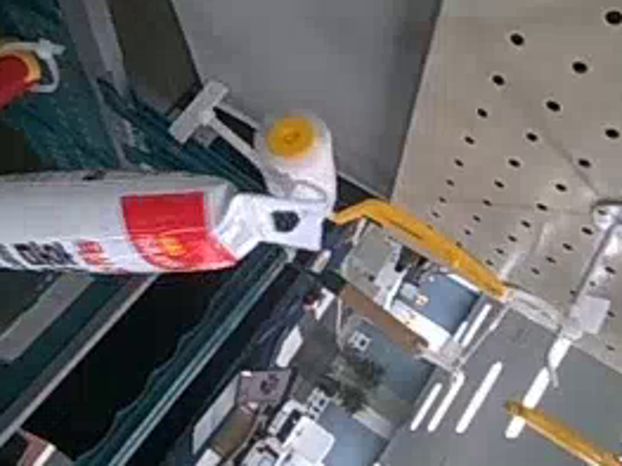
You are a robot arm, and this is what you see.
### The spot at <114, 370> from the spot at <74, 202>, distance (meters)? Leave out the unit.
1.532

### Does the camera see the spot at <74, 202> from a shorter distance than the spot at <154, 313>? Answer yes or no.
yes

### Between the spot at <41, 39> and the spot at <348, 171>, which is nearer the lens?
spot at <41, 39>

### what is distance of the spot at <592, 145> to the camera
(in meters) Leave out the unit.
0.269

